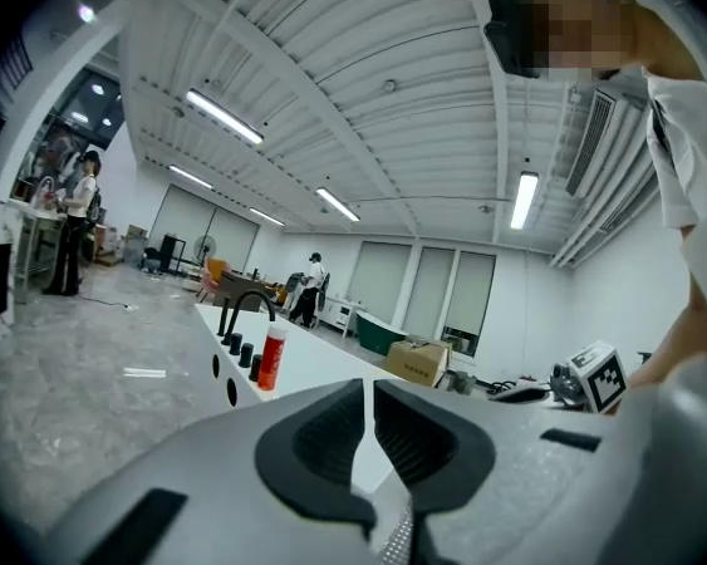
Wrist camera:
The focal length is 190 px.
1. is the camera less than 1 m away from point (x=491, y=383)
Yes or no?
No.
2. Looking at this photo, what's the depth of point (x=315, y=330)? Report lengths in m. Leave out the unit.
4.13
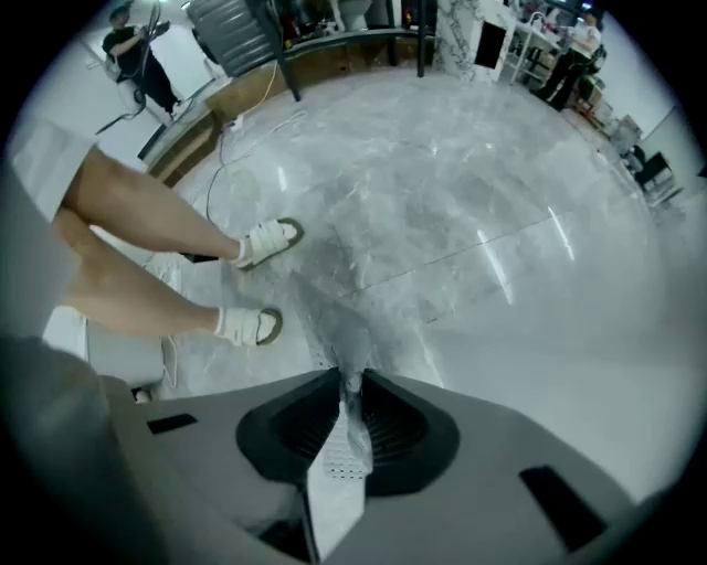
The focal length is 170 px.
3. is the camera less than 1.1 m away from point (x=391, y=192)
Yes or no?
Yes.
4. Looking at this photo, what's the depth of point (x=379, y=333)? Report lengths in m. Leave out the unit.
0.43
